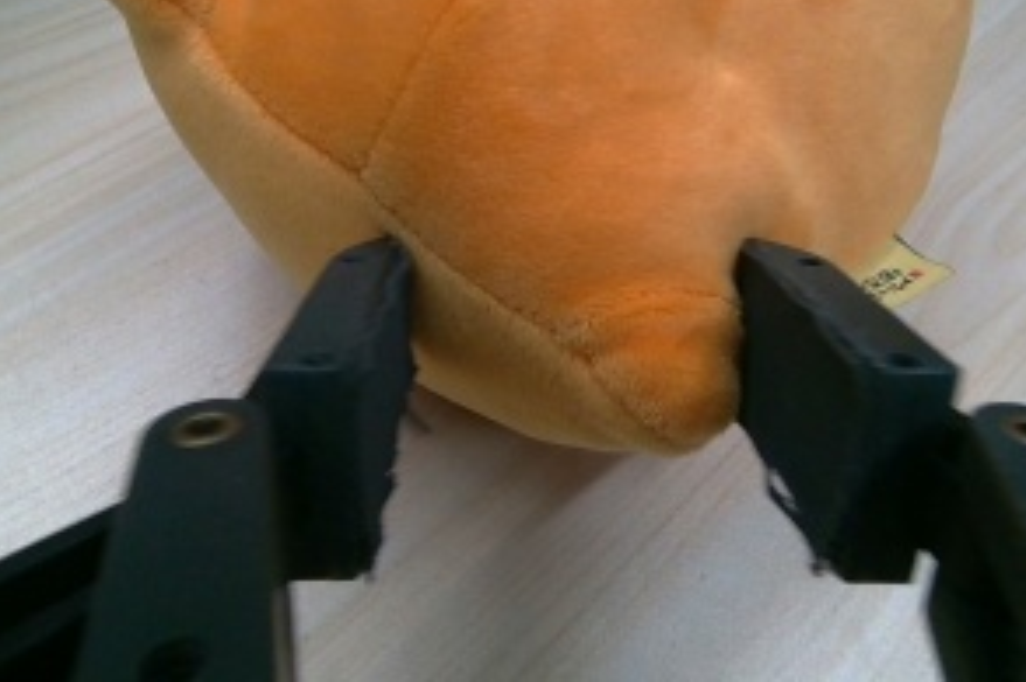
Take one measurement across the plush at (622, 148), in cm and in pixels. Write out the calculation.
Physical size ≈ 11.3 cm
Endpoints: (190, 148), (933, 148)
Size in pixels = 933 − 190 = 743 px
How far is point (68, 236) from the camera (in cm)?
16.3
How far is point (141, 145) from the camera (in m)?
0.180
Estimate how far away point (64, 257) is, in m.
0.160
